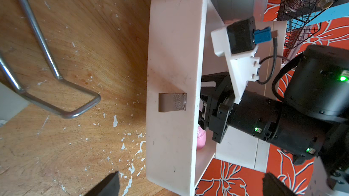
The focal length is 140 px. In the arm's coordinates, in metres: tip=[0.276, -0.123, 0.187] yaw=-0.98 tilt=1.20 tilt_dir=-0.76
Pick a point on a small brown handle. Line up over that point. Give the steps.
Small brown handle: pixel (172, 102)
Where the gripper would land: (43, 132)
Offset right in the picture ≈ 0.063 m
Offset up in the picture ≈ 0.029 m
Picture right, in the arm's axes = (cos(yaw), sin(yaw)) = (cos(-0.98), sin(-0.98)) = (0.557, -0.830)
Picture up, in the arm's axes = (-sin(yaw), cos(yaw)) = (0.830, 0.557)
Move = offset right * picture right + offset up * picture up = 0.063 * (0.557, -0.830) + 0.029 * (0.830, 0.557) = (0.059, -0.036) m
Goal = tip + move = (0.276, -0.123) + (0.059, -0.036) = (0.335, -0.159) m
Distance to move = sqrt(0.059^2 + (-0.036)^2) = 0.069 m
Already lined up (within 0.02 m)? 0.069 >= 0.02, so no
